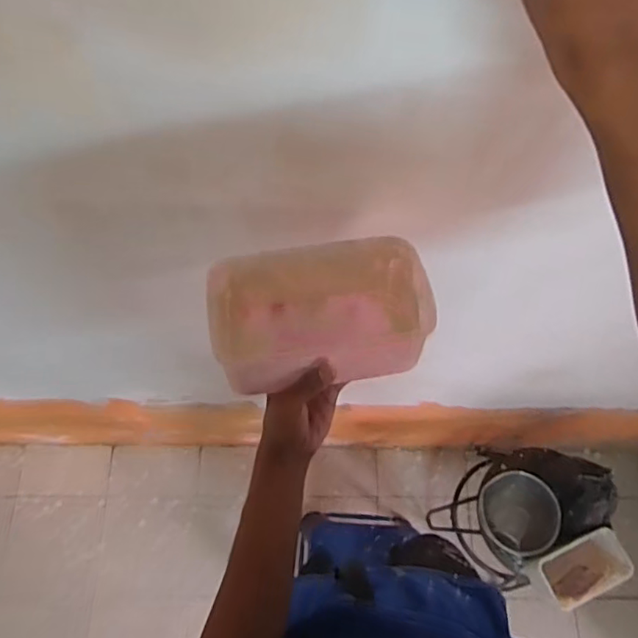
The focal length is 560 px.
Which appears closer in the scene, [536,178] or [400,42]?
[400,42]

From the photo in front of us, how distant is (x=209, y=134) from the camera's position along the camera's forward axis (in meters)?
0.43

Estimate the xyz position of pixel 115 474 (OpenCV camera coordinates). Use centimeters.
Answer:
(-66.7, 51.0, 183.3)

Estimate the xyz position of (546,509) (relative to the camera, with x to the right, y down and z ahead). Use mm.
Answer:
(556, 466, 1366)

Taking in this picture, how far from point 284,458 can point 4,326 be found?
43.81 inches

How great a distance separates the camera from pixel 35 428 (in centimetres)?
173.7

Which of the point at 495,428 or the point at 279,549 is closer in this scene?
the point at 279,549

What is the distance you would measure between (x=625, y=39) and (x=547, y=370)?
3.022 ft

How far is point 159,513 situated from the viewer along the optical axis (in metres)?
1.84

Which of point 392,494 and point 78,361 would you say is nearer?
point 78,361

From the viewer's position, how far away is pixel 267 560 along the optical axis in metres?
0.49

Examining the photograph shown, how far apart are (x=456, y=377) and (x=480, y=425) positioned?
65.8 centimetres

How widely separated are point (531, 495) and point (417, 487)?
21.93 inches

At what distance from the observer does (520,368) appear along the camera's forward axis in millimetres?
1106

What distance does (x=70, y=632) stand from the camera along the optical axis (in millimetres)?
1715

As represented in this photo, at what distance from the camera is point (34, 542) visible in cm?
175.6

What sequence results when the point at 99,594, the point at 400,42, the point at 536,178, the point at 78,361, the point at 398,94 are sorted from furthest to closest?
the point at 99,594, the point at 78,361, the point at 536,178, the point at 398,94, the point at 400,42

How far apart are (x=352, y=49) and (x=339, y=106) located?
47 mm

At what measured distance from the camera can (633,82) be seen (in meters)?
0.24

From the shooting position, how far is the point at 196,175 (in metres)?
0.48

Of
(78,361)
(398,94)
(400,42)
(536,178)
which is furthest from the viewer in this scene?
(78,361)

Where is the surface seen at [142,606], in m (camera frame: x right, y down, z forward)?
(-0.558, 0.912, 1.772)

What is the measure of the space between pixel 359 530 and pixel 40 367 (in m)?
0.90
